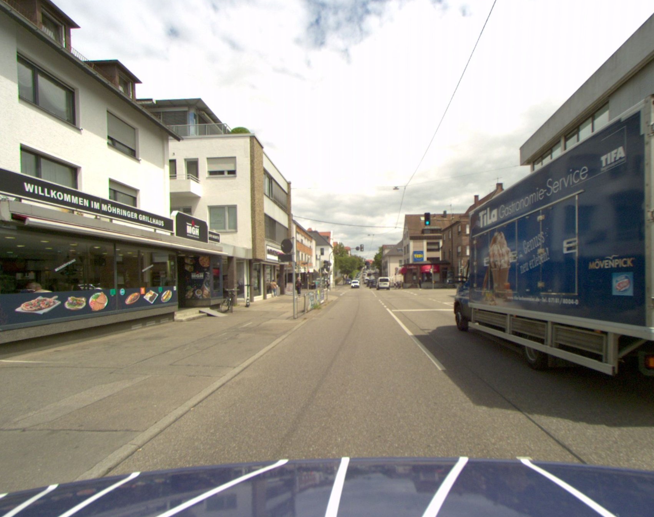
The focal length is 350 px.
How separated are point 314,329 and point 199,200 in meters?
15.4

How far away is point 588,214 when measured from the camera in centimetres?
405

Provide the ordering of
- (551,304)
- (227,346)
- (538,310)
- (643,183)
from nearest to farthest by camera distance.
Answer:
1. (643,183)
2. (551,304)
3. (538,310)
4. (227,346)

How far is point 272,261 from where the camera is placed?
27.6 metres

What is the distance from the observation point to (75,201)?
9.05 metres

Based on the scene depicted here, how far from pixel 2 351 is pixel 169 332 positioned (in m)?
4.66

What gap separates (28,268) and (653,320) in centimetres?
2067

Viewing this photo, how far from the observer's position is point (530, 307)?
17.8ft

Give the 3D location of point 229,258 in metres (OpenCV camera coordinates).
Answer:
(-5.57, 0.10, 20.55)

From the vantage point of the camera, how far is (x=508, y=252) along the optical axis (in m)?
6.17

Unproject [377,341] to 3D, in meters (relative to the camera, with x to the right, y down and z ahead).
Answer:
(1.38, 2.27, 9.32)

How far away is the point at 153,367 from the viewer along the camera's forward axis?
6865mm

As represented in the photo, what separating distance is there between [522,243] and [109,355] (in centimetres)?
889

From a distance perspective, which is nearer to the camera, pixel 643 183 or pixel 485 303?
pixel 643 183

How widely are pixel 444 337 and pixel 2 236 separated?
1015 centimetres

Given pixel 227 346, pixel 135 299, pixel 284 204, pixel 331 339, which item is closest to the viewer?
pixel 227 346

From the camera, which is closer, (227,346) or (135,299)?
(227,346)

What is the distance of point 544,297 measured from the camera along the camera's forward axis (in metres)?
4.97

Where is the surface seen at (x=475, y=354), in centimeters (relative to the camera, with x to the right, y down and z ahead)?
(322, 209, 727)

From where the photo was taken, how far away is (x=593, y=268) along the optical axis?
3.93 meters

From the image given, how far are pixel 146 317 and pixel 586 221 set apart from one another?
459 inches

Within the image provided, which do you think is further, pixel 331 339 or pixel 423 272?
pixel 423 272

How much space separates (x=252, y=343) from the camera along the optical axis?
9.18 m
